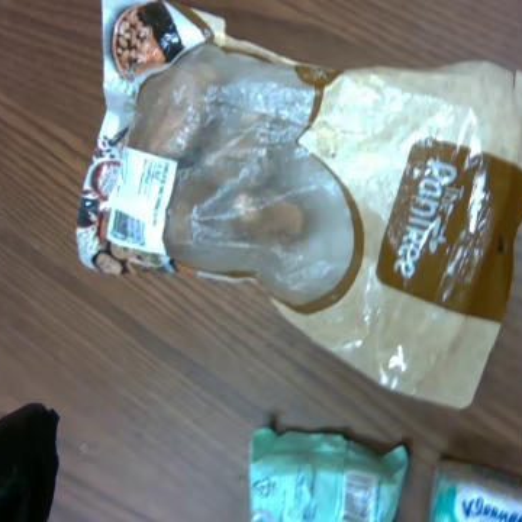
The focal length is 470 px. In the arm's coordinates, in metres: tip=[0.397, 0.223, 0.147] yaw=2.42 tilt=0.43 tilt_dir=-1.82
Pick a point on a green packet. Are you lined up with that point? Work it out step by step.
Green packet: pixel (324, 480)
Going straight down, the gripper lands at: (359, 322)
Error right in the image ≈ -0.017 m
Error up in the image ≈ -0.082 m
Image right, in the arm's axes = (cos(yaw), sin(yaw)) = (cos(2.42), sin(2.42)) = (-0.751, 0.661)
Image up, in the arm's axes = (-sin(yaw), cos(yaw)) = (-0.661, -0.751)
Move = error right * image right + error up * image up = -0.017 * (-0.751, 0.661) + (-0.082) * (-0.661, -0.751) = (0.067, 0.050) m
Target = tip + move = (0.397, 0.223) + (0.067, 0.050) = (0.464, 0.273) m
Length of the move = sqrt(0.067^2 + 0.050^2) = 0.084 m
Lined up (within 0.02 m)? 0.084 >= 0.02, so no
